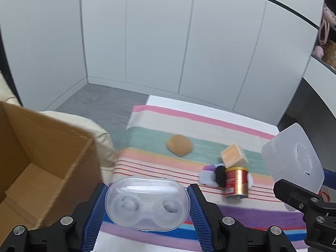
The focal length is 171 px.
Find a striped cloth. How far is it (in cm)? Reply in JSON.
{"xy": [175, 129], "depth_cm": 49.8}
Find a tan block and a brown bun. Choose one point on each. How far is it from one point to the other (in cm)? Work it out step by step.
Tan block: pixel (233, 155), depth ≈ 37.5 cm
Brown bun: pixel (179, 145), depth ≈ 43.9 cm
Gap in the image plane ≈ 12.6 cm
Depth gap = 43.9 − 37.5 = 6.4 cm
Straight-line distance = √(gap in the image plane² + depth gap²) = √(12.6² + 6.4²) = 14.1 cm
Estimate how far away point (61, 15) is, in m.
0.88
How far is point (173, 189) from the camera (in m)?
0.11
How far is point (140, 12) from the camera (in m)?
0.95
